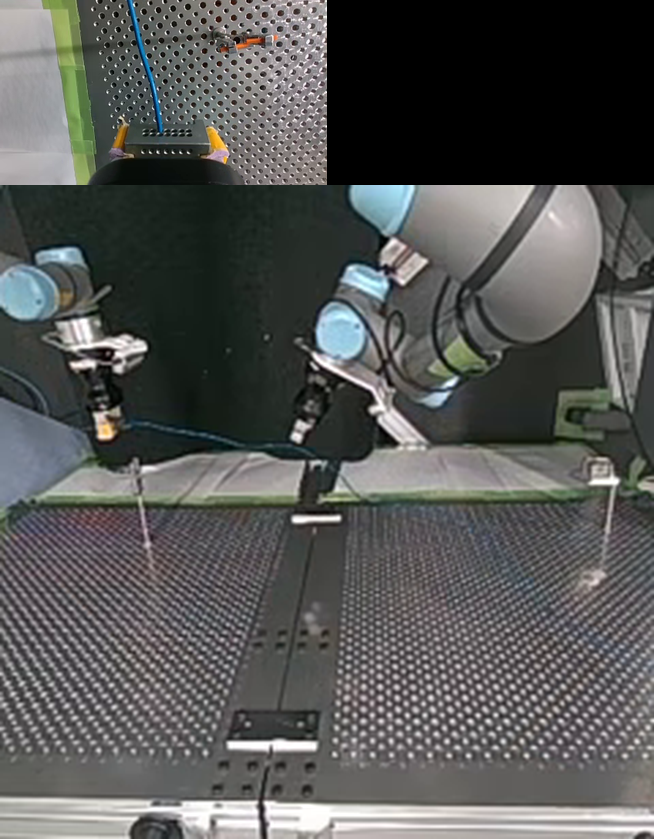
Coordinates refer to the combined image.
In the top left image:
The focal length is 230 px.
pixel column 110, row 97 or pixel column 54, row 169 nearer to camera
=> Pixel column 110, row 97.
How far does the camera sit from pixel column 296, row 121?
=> 348 mm.
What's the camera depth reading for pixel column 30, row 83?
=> 376 mm.
